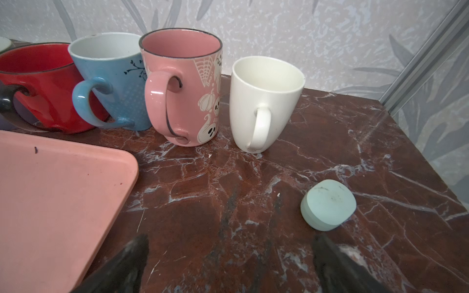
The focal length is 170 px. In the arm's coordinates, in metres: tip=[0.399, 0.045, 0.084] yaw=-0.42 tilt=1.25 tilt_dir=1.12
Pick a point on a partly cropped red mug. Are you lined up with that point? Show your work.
Partly cropped red mug: at (38, 81)
Spot straight below the gripper: (219, 271)
Offset right in the picture ≈ -0.202 m
Offset up in the picture ≈ 0.144 m
Picture right, in the arm's axes = (cos(yaw), sin(yaw)) = (cos(-0.42), sin(-0.42)) = (0.913, -0.408)
Picture up, in the arm's axes = (-sin(yaw), cos(yaw)) = (0.408, 0.913)
Move = offset right * picture right + offset up * picture up = -0.202 * (0.913, -0.408) + 0.144 * (0.408, 0.913) = (-0.126, 0.214) m
Goal = tip + move = (0.399, 0.045) + (-0.126, 0.214) = (0.273, 0.259) m
Length of the move = sqrt((-0.126)^2 + 0.214^2) = 0.248 m
Lined up (within 0.02 m)? 0.248 >= 0.02, so no
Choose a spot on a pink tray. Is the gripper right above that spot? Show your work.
Pink tray: at (50, 198)
Spot straight below the gripper: (219, 271)
Offset right in the picture ≈ -0.178 m
Offset up in the picture ≈ 0.058 m
Picture right, in the arm's axes = (cos(yaw), sin(yaw)) = (cos(-0.42), sin(-0.42)) = (0.913, -0.408)
Picture up, in the arm's axes = (-sin(yaw), cos(yaw)) = (0.408, 0.913)
Move = offset right * picture right + offset up * picture up = -0.178 * (0.913, -0.408) + 0.058 * (0.408, 0.913) = (-0.139, 0.126) m
Goal = tip + move = (0.399, 0.045) + (-0.139, 0.126) = (0.260, 0.171) m
Length of the move = sqrt((-0.139)^2 + 0.126^2) = 0.188 m
Lined up (within 0.02 m)? 0.188 >= 0.02, so no
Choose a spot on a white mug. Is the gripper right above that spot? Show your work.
White mug: at (264, 101)
Spot straight below the gripper: (219, 271)
Offset right in the picture ≈ 0.036 m
Offset up in the picture ≈ 0.115 m
Picture right, in the arm's axes = (cos(yaw), sin(yaw)) = (cos(-0.42), sin(-0.42)) = (0.913, -0.408)
Picture up, in the arm's axes = (-sin(yaw), cos(yaw)) = (0.408, 0.913)
Move = offset right * picture right + offset up * picture up = 0.036 * (0.913, -0.408) + 0.115 * (0.408, 0.913) = (0.080, 0.090) m
Goal = tip + move = (0.399, 0.045) + (0.080, 0.090) = (0.479, 0.135) m
Length of the move = sqrt(0.080^2 + 0.090^2) = 0.120 m
Lined up (within 0.02 m)? 0.120 >= 0.02, so no
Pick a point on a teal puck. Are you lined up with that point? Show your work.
Teal puck: at (328, 204)
Spot straight below the gripper: (219, 271)
Offset right in the picture ≈ 0.110 m
Offset up in the picture ≈ 0.049 m
Picture right, in the arm's axes = (cos(yaw), sin(yaw)) = (cos(-0.42), sin(-0.42)) = (0.913, -0.408)
Picture up, in the arm's axes = (-sin(yaw), cos(yaw)) = (0.408, 0.913)
Move = offset right * picture right + offset up * picture up = 0.110 * (0.913, -0.408) + 0.049 * (0.408, 0.913) = (0.120, 0.000) m
Goal = tip + move = (0.399, 0.045) + (0.120, 0.000) = (0.519, 0.045) m
Length of the move = sqrt(0.120^2 + 0.000^2) = 0.120 m
Lined up (within 0.02 m)? 0.120 >= 0.02, so no
